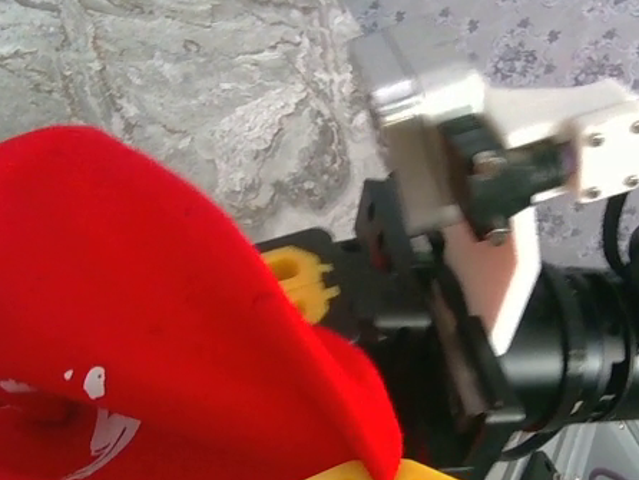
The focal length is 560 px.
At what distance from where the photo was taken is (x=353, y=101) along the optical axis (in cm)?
54.3

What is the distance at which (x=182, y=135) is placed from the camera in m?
0.394

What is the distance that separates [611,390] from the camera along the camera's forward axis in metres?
0.168

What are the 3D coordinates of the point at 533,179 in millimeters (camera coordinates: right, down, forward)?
(45, -13, 116)

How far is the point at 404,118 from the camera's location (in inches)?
4.75

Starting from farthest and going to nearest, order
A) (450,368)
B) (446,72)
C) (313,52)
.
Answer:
(313,52) → (450,368) → (446,72)

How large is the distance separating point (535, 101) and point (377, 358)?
78 mm

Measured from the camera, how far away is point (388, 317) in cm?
14.9

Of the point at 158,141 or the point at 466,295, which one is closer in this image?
the point at 466,295

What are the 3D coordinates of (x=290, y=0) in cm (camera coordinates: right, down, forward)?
(-2.6, -22.0, 53.9)

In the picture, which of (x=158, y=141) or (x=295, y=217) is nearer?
(x=158, y=141)

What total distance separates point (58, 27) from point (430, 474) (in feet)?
1.222

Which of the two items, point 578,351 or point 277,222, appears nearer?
point 578,351

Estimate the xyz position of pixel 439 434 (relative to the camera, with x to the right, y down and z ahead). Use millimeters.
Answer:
(32, 53, 146)

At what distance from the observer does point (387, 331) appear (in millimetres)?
148

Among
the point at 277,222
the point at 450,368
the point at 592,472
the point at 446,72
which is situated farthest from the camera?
the point at 592,472

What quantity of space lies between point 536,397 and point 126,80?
12.85 inches

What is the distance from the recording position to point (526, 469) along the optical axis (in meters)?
0.490

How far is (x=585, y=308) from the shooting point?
16.8 centimetres

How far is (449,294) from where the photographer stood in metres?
0.157

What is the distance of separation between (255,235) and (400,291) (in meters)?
0.252

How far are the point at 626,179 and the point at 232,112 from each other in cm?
35.3

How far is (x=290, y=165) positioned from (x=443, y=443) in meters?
0.331
